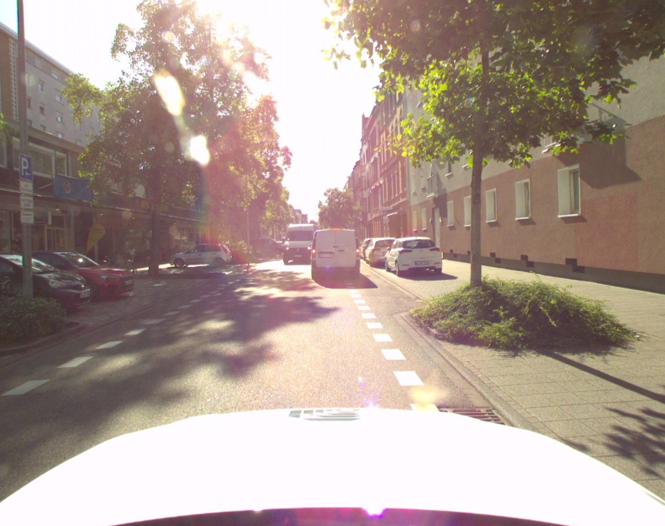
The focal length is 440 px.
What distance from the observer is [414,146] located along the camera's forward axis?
21.8 ft

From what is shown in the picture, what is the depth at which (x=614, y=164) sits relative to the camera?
1071 cm

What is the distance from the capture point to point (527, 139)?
561 centimetres

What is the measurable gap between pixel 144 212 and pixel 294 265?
1592 cm

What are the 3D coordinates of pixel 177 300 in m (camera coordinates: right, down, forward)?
(-4.41, 1.04, 12.30)

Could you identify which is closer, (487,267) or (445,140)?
(445,140)

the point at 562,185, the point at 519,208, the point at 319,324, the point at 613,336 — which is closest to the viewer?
the point at 613,336

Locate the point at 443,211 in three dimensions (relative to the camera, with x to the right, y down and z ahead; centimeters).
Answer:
(635, -298, 2534)

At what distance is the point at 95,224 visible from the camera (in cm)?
2657

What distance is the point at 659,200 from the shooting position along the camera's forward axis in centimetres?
943

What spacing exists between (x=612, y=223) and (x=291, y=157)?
165 feet

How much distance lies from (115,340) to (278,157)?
53.1 meters

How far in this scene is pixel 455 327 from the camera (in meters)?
6.68

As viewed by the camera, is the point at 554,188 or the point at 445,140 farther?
the point at 554,188

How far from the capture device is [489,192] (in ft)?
61.8

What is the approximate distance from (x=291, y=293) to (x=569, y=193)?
8779 mm

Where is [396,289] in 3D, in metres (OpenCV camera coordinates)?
(1.92, 0.77, 13.43)

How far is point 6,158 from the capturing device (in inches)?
750

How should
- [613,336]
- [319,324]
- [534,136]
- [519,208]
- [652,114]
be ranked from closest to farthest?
[613,336] < [534,136] < [319,324] < [652,114] < [519,208]

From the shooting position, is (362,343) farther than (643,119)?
No

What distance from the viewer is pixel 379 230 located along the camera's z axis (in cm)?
5349

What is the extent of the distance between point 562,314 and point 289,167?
5381 cm

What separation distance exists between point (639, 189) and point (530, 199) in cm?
507
